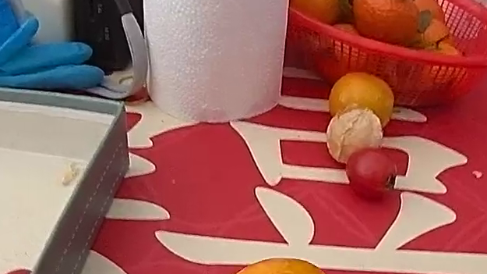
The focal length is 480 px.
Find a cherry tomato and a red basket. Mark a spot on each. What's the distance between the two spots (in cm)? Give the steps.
Cherry tomato: at (372, 174), depth ≈ 21.6 cm
Red basket: at (424, 79), depth ≈ 25.8 cm
Gap in the image plane ≈ 6.9 cm
Depth gap = 25.8 - 21.6 = 4.2 cm
Straight-line distance = √(gap in the image plane² + depth gap²) = √(6.9² + 4.2²) = 8.1 cm
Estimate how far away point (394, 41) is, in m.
0.268
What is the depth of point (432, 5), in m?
0.325
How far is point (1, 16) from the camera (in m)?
0.248
